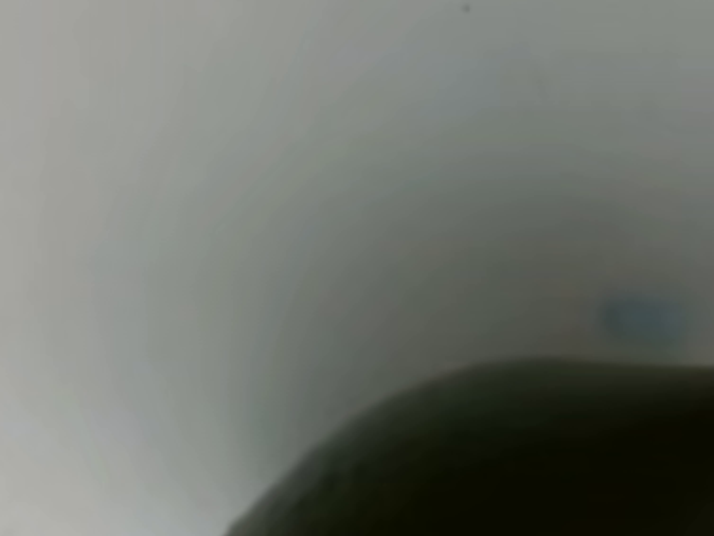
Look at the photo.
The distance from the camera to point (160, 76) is 5.2 inches.
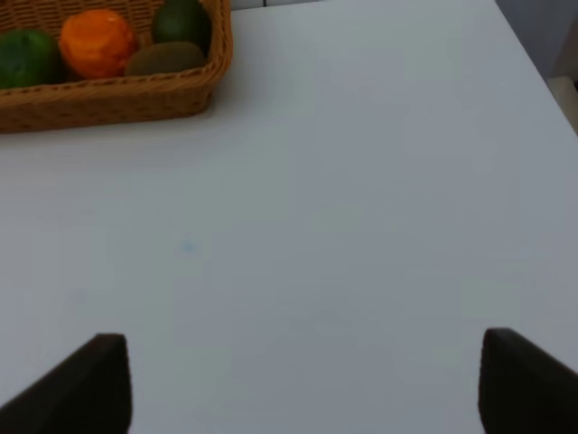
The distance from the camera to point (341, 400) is 14.8 inches.
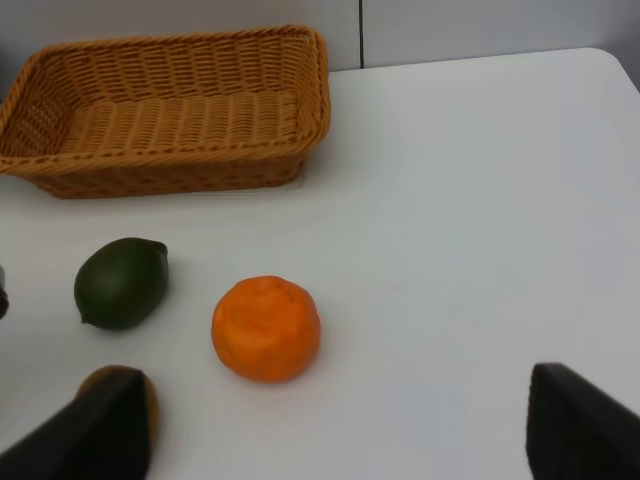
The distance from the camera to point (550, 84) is 25.6 inches.
